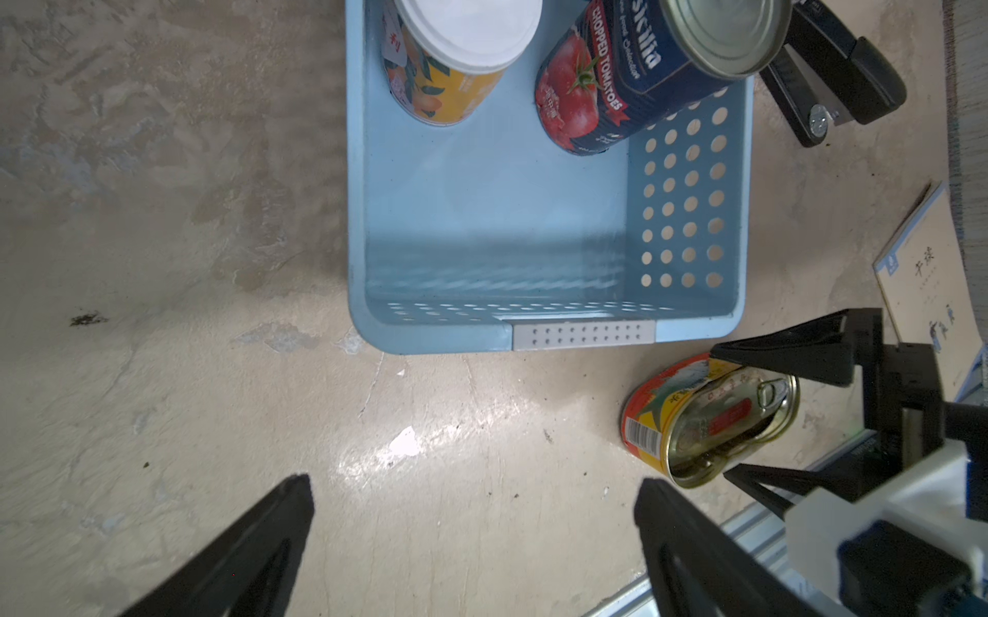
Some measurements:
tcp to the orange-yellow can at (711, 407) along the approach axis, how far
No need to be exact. 13 cm
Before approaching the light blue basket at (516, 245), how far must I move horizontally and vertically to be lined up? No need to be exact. 2 cm to the right / 1 cm up
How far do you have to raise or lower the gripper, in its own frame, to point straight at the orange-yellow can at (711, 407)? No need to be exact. 10 cm down
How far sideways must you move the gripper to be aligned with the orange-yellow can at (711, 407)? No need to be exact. 17 cm to the right
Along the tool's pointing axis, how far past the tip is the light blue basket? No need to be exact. 17 cm
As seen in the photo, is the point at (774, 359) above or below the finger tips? above
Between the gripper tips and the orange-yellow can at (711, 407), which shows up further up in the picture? the orange-yellow can at (711, 407)
